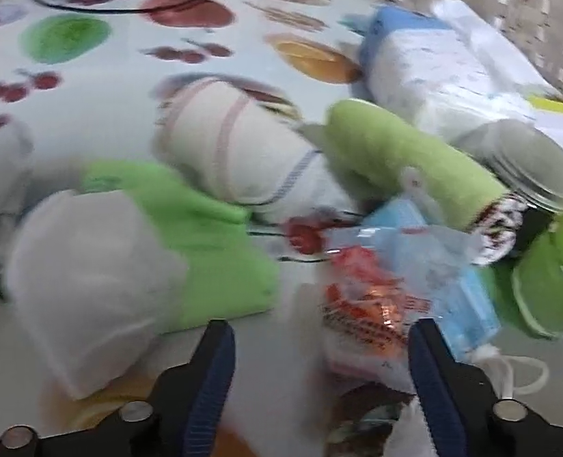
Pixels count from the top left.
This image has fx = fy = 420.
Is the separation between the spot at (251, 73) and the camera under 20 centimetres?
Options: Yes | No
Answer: No
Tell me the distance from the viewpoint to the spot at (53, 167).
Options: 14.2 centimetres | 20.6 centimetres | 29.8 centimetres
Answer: 20.6 centimetres
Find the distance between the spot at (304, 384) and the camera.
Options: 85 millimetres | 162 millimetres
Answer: 162 millimetres
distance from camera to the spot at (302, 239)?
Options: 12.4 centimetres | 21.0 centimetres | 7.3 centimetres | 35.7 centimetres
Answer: 21.0 centimetres
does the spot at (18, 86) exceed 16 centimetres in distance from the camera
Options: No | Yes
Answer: Yes
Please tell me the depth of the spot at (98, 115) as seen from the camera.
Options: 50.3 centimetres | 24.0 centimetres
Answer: 24.0 centimetres
